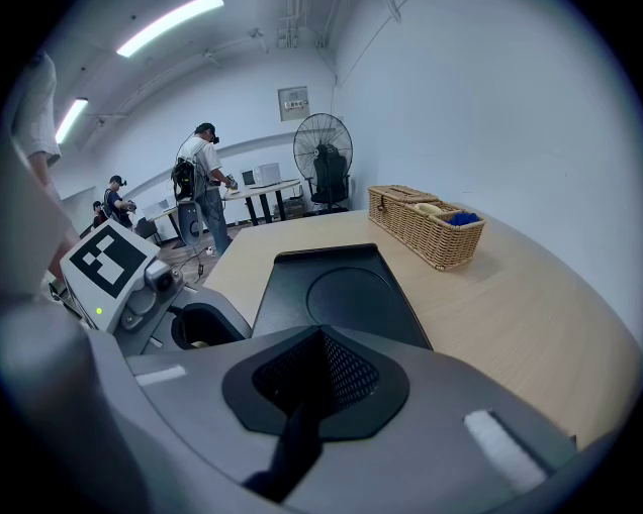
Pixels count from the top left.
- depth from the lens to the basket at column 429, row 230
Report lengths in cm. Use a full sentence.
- The photo places the basket at column 429, row 230 at a depth of 24.8 cm.
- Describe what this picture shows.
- A wide-angle view from a grey gripper device over a light wooden table with a wicker basket on it, in a white-walled room where people wearing headsets work near other tables and a large fan.
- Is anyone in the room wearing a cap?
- Yes
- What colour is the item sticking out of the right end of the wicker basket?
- Blue
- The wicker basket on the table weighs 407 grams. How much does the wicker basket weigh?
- 407 grams
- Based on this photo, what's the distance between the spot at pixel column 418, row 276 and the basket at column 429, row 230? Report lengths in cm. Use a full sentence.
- The 3D distance between the spot at pixel column 418, row 276 and the basket at column 429, row 230 comes to 8.9 cm.
